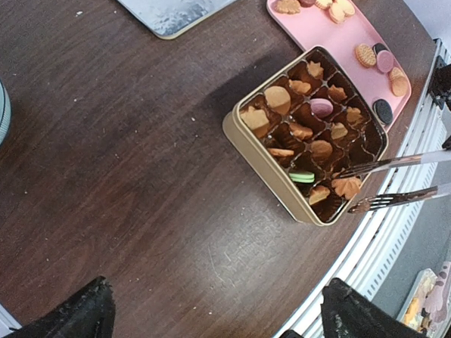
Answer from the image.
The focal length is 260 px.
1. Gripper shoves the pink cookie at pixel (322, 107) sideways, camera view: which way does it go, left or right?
Right
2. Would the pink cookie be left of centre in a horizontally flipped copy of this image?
Yes
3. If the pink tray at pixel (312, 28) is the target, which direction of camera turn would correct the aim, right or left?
Right
